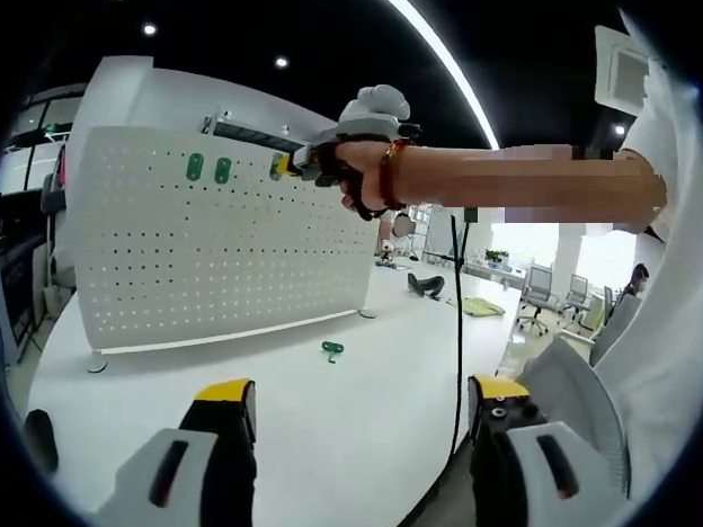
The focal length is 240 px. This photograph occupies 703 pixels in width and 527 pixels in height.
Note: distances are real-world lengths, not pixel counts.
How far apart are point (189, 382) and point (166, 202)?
0.909 ft

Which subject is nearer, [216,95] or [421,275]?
[421,275]

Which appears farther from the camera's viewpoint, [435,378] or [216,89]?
[216,89]

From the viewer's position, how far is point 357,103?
22.7cm

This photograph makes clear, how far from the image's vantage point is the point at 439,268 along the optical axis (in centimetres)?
193.2

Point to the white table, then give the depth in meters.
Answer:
[332, 422], 0.266 meters

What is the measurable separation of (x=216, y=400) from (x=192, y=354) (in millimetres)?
352

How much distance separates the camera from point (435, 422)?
0.279m

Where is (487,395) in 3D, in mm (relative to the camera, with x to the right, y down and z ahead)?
(60, 58, 81)

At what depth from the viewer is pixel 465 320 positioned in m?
0.751

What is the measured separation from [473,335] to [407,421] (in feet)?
1.468

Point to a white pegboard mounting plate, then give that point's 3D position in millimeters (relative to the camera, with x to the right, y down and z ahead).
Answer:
[220, 252], at (-230, -20, 372)

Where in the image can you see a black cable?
(460, 333)

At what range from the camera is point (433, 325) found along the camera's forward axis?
26.20 inches

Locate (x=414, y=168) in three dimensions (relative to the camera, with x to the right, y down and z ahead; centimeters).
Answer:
(4.9, -7.6, 17.4)

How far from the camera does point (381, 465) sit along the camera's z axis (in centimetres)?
20.0

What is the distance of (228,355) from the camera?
363 millimetres

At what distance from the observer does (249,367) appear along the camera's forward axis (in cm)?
34.7

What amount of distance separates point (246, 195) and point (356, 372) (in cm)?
37.3

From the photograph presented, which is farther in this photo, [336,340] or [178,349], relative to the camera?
[336,340]
